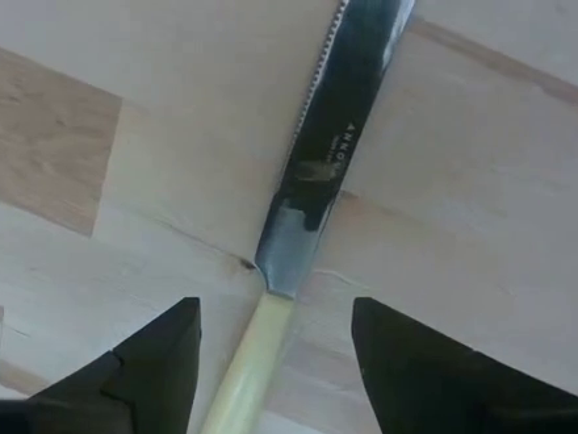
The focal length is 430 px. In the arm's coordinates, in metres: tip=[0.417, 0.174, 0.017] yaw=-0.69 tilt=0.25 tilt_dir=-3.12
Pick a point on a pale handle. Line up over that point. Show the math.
Pale handle: pixel (239, 399)
Spot straight below the gripper: (285, 268)
Gap right in the picture ≈ -0.013 m
Gap up in the picture ≈ -0.053 m
Picture right, in the arm's axes = (cos(yaw), sin(yaw)) = (cos(-0.69), sin(-0.69)) = (0.771, -0.637)
Picture up, in the arm's axes = (-sin(yaw), cos(yaw)) = (0.637, 0.771)
Move = gap right × picture right + gap up × picture up = -0.013 × (0.771, -0.637) + (-0.053) × (0.637, 0.771) = (-0.044, -0.033) m
Target = tip + move = (0.417, 0.174) + (-0.044, -0.033) = (0.373, 0.141) m
Length of the move = √((-0.044)² + (-0.033)²) = 0.055 m
Already lined up (within 0.02 m)? 0.055 ≥ 0.02, so no
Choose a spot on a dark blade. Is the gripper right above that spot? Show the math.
Dark blade: pixel (371, 20)
Spot straight below the gripper: (285, 268)
Gap right in the picture ≈ 0.016 m
Gap up in the picture ≈ 0.066 m
Picture right, in the arm's axes = (cos(yaw), sin(yaw)) = (cos(-0.69), sin(-0.69)) = (0.771, -0.637)
Picture up, in the arm's axes = (-sin(yaw), cos(yaw)) = (0.637, 0.771)
Move = gap right × picture right + gap up × picture up = 0.016 × (0.771, -0.637) + 0.066 × (0.637, 0.771) = (0.054, 0.041) m
Target = tip + move = (0.417, 0.174) + (0.054, 0.041) = (0.471, 0.215) m
Length of the move = √(0.054² + 0.041²) = 0.068 m
Lined up (within 0.02 m)? 0.068 ≥ 0.02, so no
